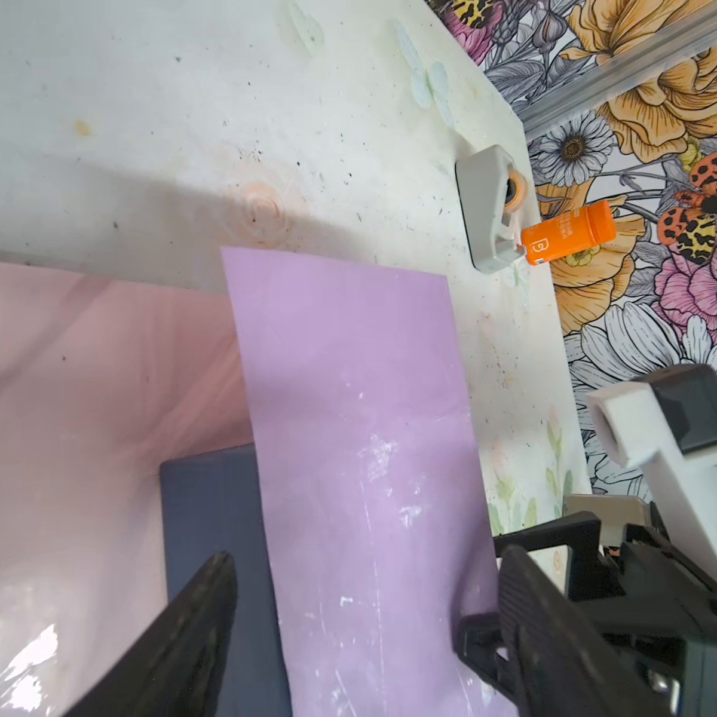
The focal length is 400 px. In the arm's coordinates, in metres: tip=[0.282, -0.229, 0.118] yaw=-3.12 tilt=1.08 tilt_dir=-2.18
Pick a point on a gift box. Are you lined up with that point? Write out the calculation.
Gift box: at (208, 529)
Where the gripper would land if it went straight down: (280, 563)
Gap right in the image ≈ 0.000 m
Gap up in the image ≈ 0.007 m
Image right, in the arm's axes = (cos(yaw), sin(yaw)) = (cos(-3.12), sin(-3.12)) = (-1.000, -0.022)
Image up, in the arm's axes = (-sin(yaw), cos(yaw)) = (0.022, -1.000)
Move = gap right * image right + gap up * image up = 0.000 * (-1.000, -0.022) + 0.007 * (0.022, -1.000) = (0.000, -0.007) m
New position = tip + move = (0.282, -0.229) + (0.000, -0.007) = (0.282, -0.236) m
Distance to move = sqrt(0.000^2 + (-0.007)^2) = 0.007 m
Lined up (within 0.02 m)? 0.007 < 0.02, so yes
